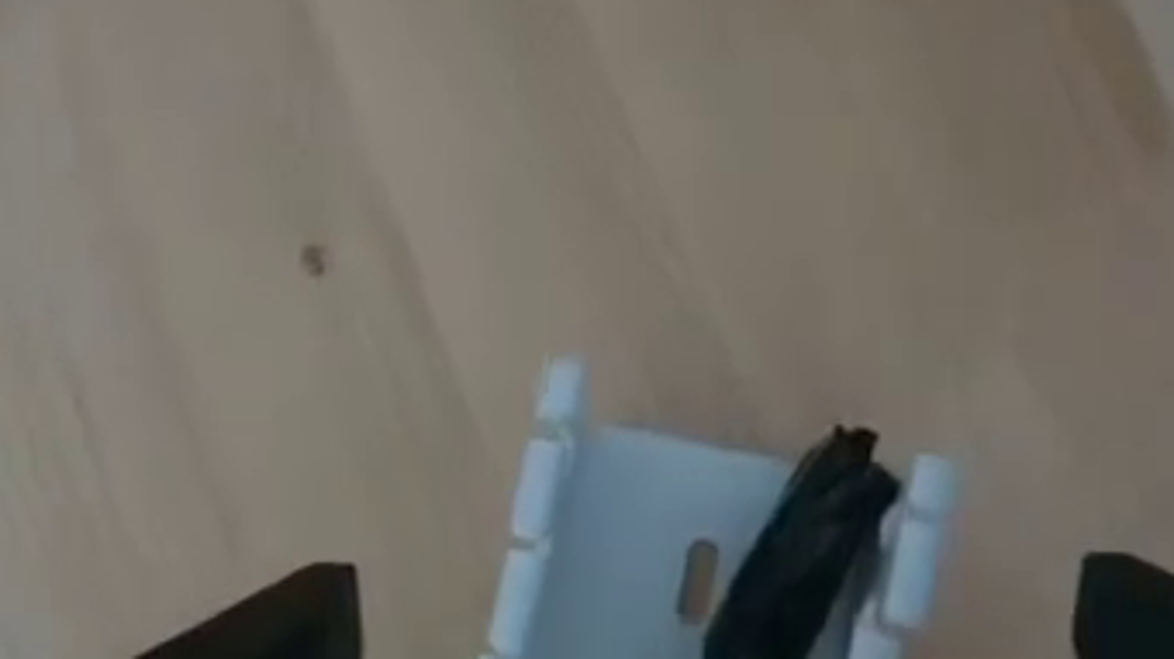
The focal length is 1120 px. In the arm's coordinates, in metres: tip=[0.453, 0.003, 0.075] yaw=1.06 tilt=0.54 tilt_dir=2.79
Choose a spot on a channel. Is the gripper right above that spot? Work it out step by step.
Channel: pixel (574, 646)
Spot straight below the gripper: (719, 616)
Error right in the image ≈ -0.023 m
Error up in the image ≈ -0.005 m
Image right, in the arm's axes = (cos(yaw), sin(yaw)) = (cos(1.06), sin(1.06)) = (0.489, 0.872)
Image up, in the arm's axes = (-sin(yaw), cos(yaw)) = (-0.872, 0.489)
Move = error right × image right + error up × image up = -0.023 × (0.489, 0.872) + (-0.005) × (-0.872, 0.489) = (-0.007, -0.023) m
Goal = tip + move = (0.453, 0.003) + (-0.007, -0.023) = (0.446, -0.020) m
Distance to move = √((-0.007)² + (-0.023)²) = 0.024 m
Lined up (within 0.02 m)? 0.024 ≥ 0.02, so no
